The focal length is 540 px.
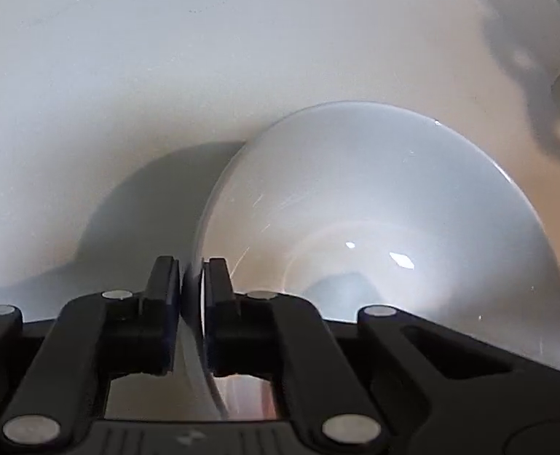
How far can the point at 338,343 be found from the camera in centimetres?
9.4

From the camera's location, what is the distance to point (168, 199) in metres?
0.237

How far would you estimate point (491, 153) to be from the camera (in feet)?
1.090

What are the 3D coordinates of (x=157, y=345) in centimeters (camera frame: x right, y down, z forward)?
(-2.2, 2.2, 9.8)

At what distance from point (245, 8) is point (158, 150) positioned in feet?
0.385

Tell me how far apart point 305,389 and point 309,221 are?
13.9 centimetres

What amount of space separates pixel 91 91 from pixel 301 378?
21.0 cm

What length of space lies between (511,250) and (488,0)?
0.292m

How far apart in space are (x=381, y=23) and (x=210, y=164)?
17.5cm

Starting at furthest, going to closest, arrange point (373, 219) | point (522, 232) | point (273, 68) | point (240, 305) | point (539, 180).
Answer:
point (539, 180)
point (273, 68)
point (373, 219)
point (522, 232)
point (240, 305)

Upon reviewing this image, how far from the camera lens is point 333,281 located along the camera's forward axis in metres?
0.215

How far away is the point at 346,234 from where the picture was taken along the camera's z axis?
0.218 m

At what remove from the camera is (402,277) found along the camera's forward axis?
22.2cm

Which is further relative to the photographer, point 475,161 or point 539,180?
point 539,180

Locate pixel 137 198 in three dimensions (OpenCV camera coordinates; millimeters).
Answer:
(-62, -12, 231)

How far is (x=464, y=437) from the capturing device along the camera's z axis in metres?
0.064

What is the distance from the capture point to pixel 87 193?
0.223 meters

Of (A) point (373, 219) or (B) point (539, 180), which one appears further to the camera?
(B) point (539, 180)

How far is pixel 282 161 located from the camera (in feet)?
0.604

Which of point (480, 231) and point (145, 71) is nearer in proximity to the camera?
point (480, 231)

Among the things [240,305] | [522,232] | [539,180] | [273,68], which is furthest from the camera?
[539,180]

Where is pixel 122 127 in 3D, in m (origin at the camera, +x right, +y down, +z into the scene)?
(-0.073, -0.046, 0.242)
